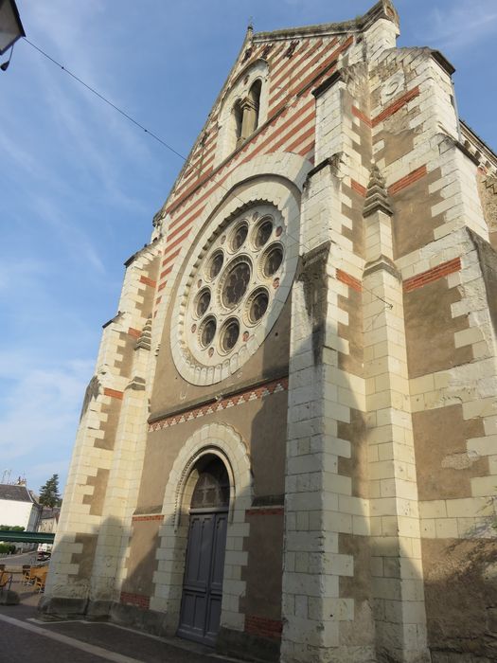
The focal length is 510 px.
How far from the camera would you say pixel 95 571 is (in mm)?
11867

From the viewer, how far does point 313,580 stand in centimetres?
601

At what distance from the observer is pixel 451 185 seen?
26.3 feet

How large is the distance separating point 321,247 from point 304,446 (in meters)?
3.13

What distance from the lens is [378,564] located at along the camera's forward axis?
6.54 m

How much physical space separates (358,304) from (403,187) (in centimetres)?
244

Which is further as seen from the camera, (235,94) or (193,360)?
(235,94)

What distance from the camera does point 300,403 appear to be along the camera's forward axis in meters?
7.12

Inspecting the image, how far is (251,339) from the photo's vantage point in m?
10.4

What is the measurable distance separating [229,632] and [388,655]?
3.02 metres

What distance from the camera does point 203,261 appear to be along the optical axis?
14.0 metres

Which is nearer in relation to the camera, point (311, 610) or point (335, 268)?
point (311, 610)

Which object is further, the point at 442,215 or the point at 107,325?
the point at 107,325

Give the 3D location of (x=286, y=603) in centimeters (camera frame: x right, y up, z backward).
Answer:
(46, -331, -622)

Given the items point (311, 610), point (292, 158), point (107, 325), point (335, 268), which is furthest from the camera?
point (107, 325)

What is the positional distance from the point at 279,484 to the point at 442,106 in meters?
7.19

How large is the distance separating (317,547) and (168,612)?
5.28 meters

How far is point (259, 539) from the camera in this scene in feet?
27.0

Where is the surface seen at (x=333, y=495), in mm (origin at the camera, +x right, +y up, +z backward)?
(1077, -2075, -6473)

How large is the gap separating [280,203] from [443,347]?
5408 millimetres

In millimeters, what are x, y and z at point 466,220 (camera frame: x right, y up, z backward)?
(3268, 1669, -7688)

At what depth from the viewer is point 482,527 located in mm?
6086

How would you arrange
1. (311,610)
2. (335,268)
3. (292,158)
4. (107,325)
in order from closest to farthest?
(311,610) < (335,268) < (292,158) < (107,325)
